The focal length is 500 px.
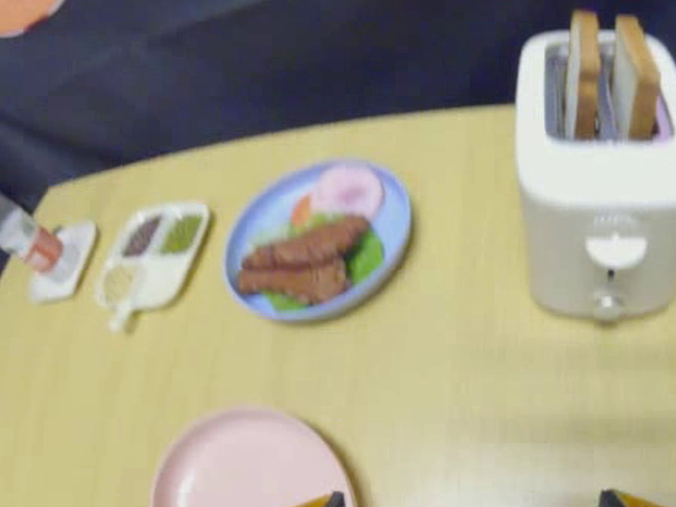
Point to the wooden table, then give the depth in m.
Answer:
(470,391), 0.371 m

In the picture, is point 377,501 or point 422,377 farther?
point 422,377

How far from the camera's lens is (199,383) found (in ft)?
1.55

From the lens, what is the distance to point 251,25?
24.80 inches

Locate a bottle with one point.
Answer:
[8, 225]

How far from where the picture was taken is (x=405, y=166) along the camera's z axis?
1.824 feet

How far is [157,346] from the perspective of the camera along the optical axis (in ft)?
1.73

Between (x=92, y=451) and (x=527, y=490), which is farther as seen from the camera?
(x=92, y=451)

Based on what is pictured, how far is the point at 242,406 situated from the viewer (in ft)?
1.33

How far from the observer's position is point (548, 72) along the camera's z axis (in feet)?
1.15

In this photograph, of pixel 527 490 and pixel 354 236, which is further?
pixel 354 236

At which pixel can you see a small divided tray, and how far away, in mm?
[154,258], 588 mm

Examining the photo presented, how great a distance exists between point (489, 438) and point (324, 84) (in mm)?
582

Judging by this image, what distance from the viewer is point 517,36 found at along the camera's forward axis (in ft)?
1.85

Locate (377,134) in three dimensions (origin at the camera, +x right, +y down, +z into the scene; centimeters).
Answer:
(4.3, -17.1, 61.1)

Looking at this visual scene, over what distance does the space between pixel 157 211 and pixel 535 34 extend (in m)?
0.56

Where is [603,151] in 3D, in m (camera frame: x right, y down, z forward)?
(0.153, -0.074, 0.262)

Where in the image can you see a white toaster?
[610,189]

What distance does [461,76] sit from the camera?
2.089 feet

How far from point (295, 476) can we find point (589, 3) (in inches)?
26.66

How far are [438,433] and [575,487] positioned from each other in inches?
4.62

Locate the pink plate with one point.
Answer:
(241, 478)
